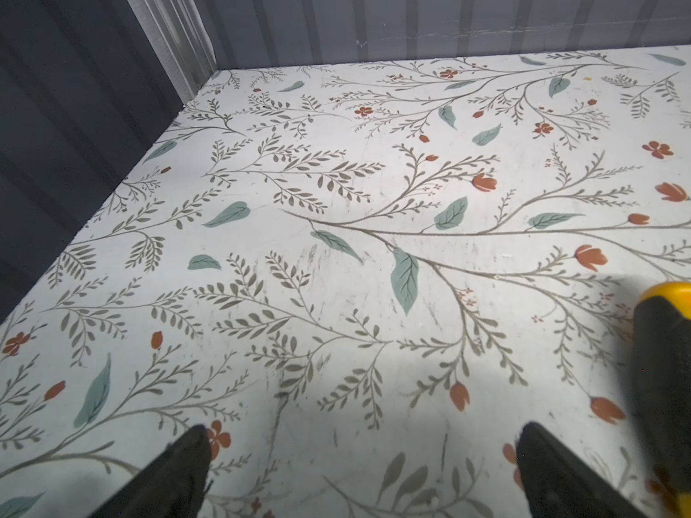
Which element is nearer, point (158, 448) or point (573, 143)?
point (158, 448)

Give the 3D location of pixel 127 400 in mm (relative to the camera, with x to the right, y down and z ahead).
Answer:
(-104, 64, 156)

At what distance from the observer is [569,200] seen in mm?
183

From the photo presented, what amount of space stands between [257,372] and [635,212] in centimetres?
22.4

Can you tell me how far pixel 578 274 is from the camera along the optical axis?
154 mm

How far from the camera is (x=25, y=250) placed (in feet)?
0.813

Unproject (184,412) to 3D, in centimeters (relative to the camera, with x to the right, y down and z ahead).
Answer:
(-7.3, 6.6, 14.8)

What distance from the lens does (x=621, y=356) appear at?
12.9 cm

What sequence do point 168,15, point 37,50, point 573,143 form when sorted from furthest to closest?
point 168,15
point 37,50
point 573,143

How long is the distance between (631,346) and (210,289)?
0.701 ft

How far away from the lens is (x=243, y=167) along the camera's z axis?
0.255m

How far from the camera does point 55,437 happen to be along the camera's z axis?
5.95 inches

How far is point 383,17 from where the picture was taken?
0.343 m

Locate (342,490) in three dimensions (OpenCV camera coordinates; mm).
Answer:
(-1, 83, 120)

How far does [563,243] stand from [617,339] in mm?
54

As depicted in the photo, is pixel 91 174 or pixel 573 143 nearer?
pixel 573 143

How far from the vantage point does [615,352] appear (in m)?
0.130

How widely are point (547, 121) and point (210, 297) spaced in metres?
0.264

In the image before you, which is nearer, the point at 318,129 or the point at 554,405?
the point at 554,405

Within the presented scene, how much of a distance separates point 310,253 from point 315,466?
4.11 inches

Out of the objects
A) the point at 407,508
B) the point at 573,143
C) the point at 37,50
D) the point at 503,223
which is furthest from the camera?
the point at 37,50

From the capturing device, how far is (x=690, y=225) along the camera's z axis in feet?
0.526

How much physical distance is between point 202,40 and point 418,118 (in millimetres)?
295
